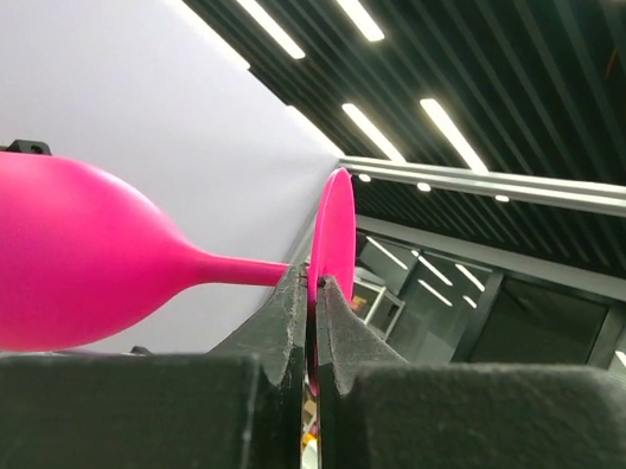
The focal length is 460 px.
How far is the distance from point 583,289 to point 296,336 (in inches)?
167.54

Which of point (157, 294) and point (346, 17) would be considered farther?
point (346, 17)

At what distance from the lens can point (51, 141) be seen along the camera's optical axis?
68.4 cm

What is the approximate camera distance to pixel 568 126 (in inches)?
94.18

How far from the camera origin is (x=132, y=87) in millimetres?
735

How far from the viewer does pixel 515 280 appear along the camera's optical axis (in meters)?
4.19

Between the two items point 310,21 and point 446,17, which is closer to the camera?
point 446,17

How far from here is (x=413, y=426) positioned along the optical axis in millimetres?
32

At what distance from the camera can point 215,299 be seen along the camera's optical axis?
91.0 cm

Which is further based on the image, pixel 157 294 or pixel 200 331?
pixel 200 331

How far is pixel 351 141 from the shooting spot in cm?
391.9

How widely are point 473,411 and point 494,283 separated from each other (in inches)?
179.11

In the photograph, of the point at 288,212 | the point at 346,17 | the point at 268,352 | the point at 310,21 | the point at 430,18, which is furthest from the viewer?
the point at 310,21

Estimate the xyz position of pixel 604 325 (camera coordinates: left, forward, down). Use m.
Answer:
(-2.283, 3.615, 0.712)

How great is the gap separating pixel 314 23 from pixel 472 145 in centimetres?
124.5

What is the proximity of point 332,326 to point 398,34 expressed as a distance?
2572mm

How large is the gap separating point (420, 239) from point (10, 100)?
4.45 meters

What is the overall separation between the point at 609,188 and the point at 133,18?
2.443 ft

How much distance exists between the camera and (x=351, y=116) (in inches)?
135.43

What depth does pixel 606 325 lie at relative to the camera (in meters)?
3.60

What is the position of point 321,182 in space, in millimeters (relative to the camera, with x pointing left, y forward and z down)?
(-19, 1015, -113)

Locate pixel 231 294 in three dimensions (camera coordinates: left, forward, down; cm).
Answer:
(16.3, 93.3, 12.0)

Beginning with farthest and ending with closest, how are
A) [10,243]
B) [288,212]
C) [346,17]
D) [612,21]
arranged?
[346,17] > [612,21] > [288,212] > [10,243]
